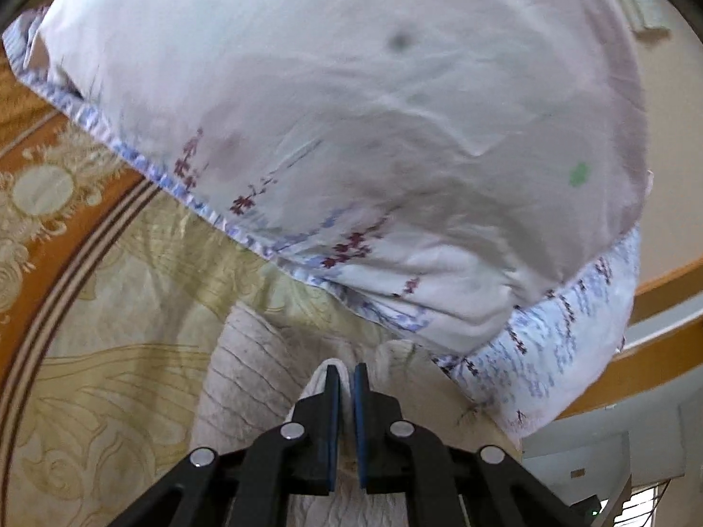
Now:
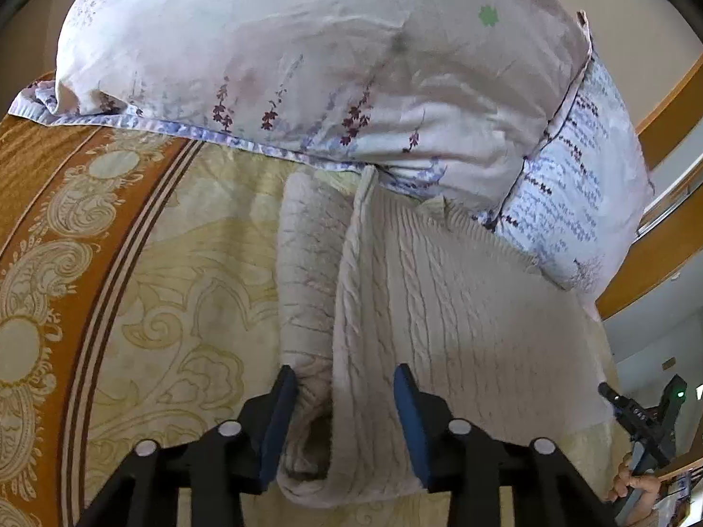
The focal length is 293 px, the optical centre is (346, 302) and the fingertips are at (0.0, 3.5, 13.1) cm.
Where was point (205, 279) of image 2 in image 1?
[108, 433]
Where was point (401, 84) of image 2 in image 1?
[431, 219]
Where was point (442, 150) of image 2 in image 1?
[437, 305]
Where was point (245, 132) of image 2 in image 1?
[210, 203]
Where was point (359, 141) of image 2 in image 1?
[346, 267]
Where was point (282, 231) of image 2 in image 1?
[210, 375]
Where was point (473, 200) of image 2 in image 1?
[443, 350]
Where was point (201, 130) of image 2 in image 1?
[161, 171]
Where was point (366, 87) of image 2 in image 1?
[387, 211]
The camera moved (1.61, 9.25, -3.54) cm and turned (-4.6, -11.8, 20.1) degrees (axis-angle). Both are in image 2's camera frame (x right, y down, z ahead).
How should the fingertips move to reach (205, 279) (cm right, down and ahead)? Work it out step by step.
Match in image 1: (108, 433)
Lens distortion: too large to triangulate
Estimated depth ~ 14.8 cm
Right of the camera ~ -7.8 cm
Down from the camera ~ -1.3 cm
From the fingertips = (right, down, depth) - fingertips = (-7.8, -1.3, 14.8) - (0.0, 3.5, 13.1) = (-7.8, -4.8, 1.7) cm
Between the fingers? no
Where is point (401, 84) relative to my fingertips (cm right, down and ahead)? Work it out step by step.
Match in image 1: (431, 219)
Lens distortion: too large to triangulate
Estimated depth ~ 18.1 cm
Right of the camera ~ 4.3 cm
Down from the camera ~ -17.2 cm
From the fingertips = (right, down, depth) - fingertips = (4.3, -17.2, 18.1) - (0.0, 3.5, 13.1) = (4.3, -20.7, 5.0) cm
Between the fingers? no
